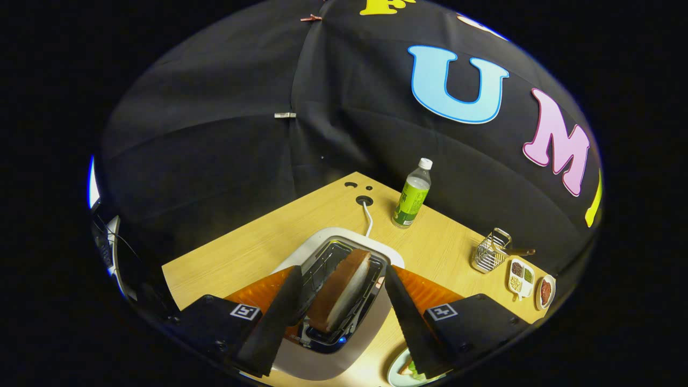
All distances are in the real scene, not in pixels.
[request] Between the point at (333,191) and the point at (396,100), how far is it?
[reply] 16.7 inches
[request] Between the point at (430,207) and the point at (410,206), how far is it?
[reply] 9.8 inches
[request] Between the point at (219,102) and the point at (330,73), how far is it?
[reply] 18.6 inches
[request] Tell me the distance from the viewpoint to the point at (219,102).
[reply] About 15.4 inches.
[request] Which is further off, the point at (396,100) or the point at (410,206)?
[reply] The point at (396,100), by depth.
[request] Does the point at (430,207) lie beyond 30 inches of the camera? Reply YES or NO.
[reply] NO
